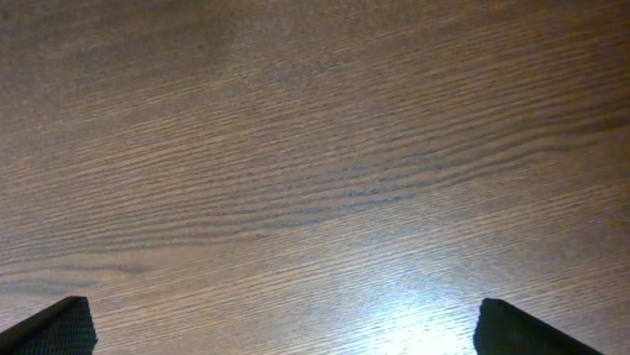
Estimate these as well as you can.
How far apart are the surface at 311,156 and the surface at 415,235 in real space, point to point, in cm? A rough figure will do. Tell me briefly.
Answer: Roughly 8 centimeters.
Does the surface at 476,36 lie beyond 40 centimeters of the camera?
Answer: no
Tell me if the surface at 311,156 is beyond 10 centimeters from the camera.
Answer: yes
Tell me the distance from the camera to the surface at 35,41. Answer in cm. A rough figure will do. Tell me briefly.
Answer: 22 centimeters, roughly.
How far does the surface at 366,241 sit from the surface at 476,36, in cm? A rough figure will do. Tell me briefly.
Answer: Estimated: 14 centimeters.
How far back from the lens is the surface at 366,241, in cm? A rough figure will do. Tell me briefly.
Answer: Around 25 centimeters.
